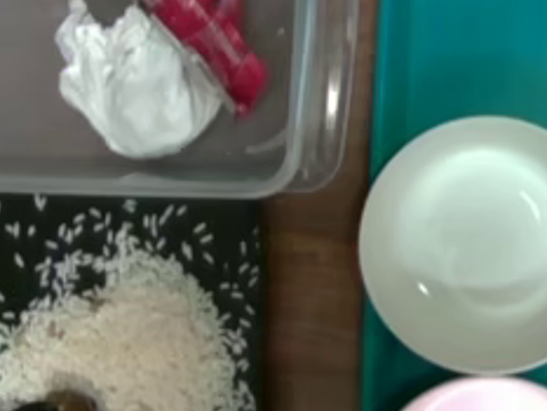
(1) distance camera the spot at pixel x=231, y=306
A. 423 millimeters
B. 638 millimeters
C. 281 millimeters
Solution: A.
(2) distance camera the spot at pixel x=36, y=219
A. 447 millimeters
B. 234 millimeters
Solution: A.
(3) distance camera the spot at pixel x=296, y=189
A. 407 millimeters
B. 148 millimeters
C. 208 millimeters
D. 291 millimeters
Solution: A.
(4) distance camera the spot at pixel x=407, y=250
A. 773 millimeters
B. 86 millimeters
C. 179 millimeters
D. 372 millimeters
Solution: D.
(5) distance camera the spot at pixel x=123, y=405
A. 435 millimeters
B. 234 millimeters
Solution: A.
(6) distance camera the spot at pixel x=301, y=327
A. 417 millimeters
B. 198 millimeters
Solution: A.
